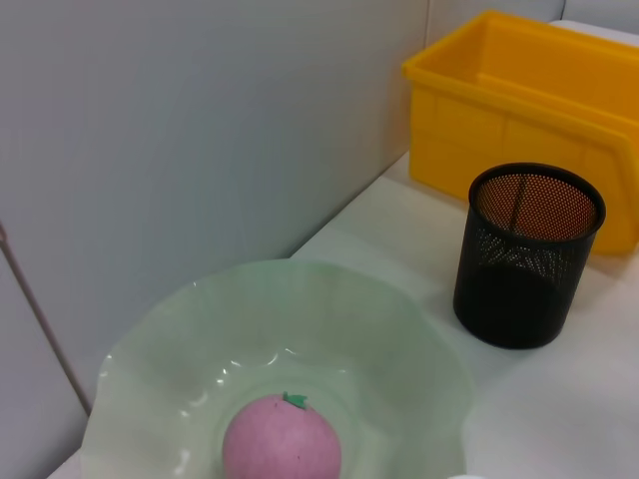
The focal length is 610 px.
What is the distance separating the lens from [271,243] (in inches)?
19.24

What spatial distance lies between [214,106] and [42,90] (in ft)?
0.372

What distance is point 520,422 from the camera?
15.38 inches

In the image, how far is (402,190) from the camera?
57.7 cm

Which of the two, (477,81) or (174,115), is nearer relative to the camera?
(174,115)

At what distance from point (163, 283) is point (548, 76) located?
39.4cm

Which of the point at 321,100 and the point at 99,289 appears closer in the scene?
the point at 99,289

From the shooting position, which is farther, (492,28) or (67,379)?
(492,28)

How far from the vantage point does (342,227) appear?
539 millimetres

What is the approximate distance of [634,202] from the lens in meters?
0.436

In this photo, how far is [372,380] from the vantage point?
409mm

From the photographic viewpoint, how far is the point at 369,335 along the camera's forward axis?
1.344ft

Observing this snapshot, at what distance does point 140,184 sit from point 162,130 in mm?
33

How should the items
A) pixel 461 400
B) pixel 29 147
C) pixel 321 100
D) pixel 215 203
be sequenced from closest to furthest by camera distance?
1. pixel 29 147
2. pixel 461 400
3. pixel 215 203
4. pixel 321 100

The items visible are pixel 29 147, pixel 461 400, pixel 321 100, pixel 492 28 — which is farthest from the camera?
pixel 492 28

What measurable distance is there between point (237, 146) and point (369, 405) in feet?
0.635

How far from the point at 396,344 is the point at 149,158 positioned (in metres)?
0.193

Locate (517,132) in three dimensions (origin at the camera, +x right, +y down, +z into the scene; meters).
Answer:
(0.157, -0.084, 0.468)

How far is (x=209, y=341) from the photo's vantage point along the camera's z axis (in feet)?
1.350

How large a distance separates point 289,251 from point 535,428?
0.766 ft

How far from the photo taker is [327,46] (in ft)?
1.458

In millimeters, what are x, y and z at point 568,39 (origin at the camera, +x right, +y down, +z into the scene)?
(222, -176, 532)

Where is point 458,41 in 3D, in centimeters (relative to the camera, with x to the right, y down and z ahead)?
(13.0, -17.8, 54.3)
